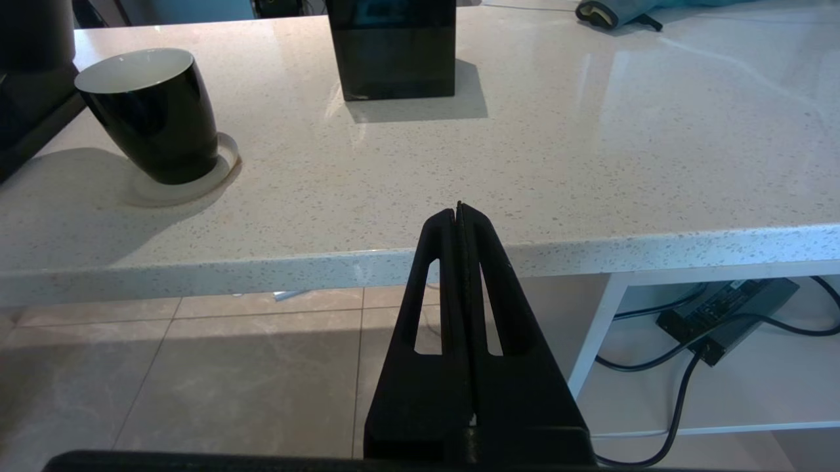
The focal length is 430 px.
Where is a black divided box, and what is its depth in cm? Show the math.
Position in the image: (392, 33)
Edges: (335, 50), (454, 50)
Apparent size = 454 - 335 = 119 px
Actual size ~ 11.9 cm
Distance = focal length * actual size / apparent size = 430 * 11.9 / 119 = 43.0 cm
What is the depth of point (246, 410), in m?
1.08
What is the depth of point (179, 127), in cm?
33.4
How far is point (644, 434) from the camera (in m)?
0.57
